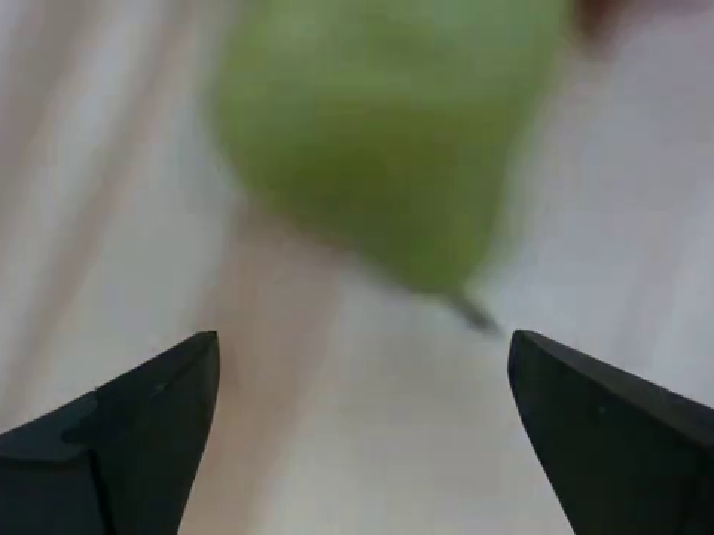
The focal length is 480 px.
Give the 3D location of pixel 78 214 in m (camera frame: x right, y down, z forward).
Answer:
(-0.082, -0.015, 0.136)

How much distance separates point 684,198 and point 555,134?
46 millimetres

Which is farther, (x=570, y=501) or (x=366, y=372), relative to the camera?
(x=366, y=372)

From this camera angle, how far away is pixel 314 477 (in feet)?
0.464

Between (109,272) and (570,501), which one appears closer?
(570,501)

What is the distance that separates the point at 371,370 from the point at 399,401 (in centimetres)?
1.3

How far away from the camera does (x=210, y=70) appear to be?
141 millimetres

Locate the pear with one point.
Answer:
(393, 141)

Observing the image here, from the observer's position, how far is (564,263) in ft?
0.500

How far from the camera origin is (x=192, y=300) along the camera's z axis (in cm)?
13.9

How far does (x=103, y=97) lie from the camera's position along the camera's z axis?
0.138 metres

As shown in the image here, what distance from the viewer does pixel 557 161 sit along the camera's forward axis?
6.03 inches

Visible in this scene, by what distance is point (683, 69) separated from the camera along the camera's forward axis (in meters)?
0.159

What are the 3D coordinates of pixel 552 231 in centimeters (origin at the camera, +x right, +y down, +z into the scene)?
(6.0, -1.1, 15.2)

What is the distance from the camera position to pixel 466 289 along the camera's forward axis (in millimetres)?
148

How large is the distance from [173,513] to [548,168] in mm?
137

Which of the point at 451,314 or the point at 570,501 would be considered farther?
the point at 451,314

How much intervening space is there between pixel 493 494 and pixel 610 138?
115mm
